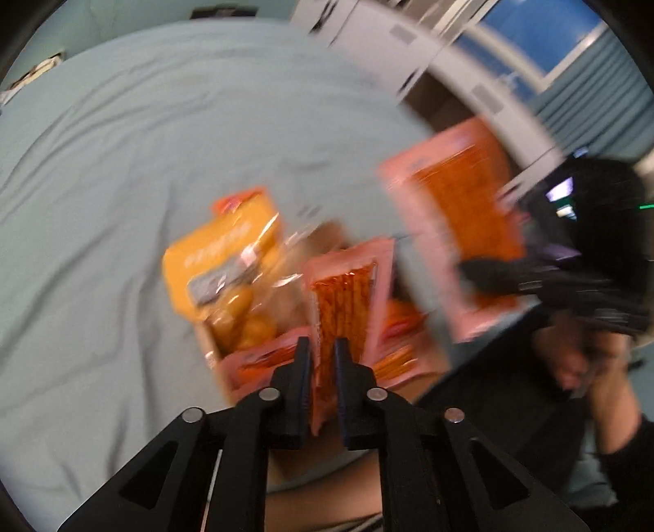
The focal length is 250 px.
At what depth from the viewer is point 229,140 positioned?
0.905ft

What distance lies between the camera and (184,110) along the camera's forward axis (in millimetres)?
267

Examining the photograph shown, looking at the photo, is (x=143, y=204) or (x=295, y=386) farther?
(x=143, y=204)

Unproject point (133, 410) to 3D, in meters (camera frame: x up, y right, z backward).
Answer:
(-0.109, -0.158, -0.142)

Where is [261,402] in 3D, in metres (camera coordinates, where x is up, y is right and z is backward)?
(-0.038, -0.019, -0.070)

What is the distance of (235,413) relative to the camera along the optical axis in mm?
65

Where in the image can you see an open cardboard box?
(213, 356)

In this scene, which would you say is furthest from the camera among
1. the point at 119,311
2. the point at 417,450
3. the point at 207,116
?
the point at 207,116

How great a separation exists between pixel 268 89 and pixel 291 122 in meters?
0.109

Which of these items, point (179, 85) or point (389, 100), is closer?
point (179, 85)

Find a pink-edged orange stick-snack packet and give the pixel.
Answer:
(343,295)

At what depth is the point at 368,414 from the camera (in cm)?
7.0

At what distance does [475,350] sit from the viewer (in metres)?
0.304

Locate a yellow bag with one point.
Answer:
(221, 262)

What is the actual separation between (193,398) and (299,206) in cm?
22.3

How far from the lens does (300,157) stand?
309 millimetres

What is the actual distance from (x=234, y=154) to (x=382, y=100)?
434 mm

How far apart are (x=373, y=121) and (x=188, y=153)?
1.163ft

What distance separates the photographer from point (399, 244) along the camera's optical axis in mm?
317

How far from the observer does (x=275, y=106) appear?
33.4 centimetres
